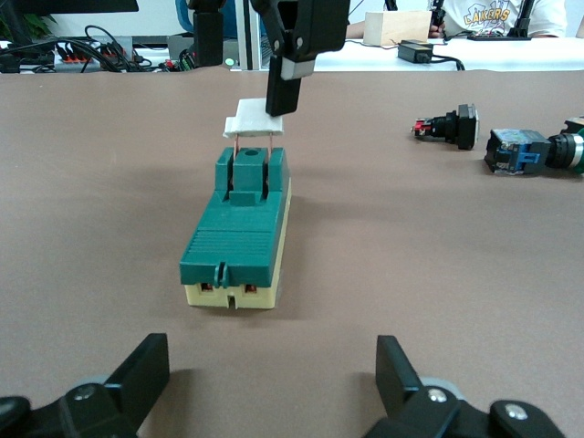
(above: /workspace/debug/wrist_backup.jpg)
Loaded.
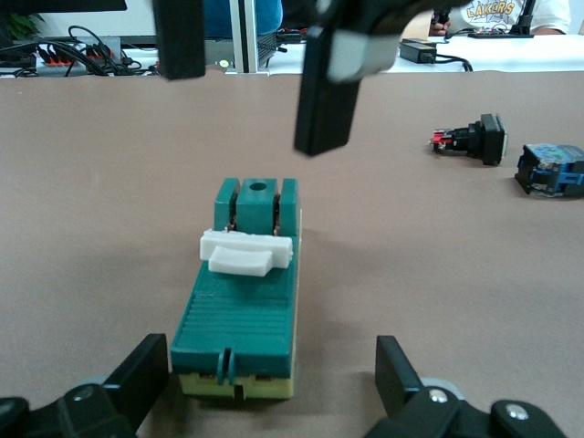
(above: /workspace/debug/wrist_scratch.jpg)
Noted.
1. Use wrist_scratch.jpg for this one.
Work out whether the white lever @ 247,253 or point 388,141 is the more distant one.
It would be point 388,141.
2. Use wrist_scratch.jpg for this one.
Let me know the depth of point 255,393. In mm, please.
Maybe 136 millimetres.
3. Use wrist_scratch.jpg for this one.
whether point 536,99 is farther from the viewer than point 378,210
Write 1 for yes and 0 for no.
1
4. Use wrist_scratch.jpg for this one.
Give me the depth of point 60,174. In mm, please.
Estimated at 309 millimetres.
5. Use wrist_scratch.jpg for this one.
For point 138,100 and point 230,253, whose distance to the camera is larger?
Point 138,100.
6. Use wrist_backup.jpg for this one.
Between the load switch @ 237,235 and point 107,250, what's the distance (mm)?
~96 millimetres
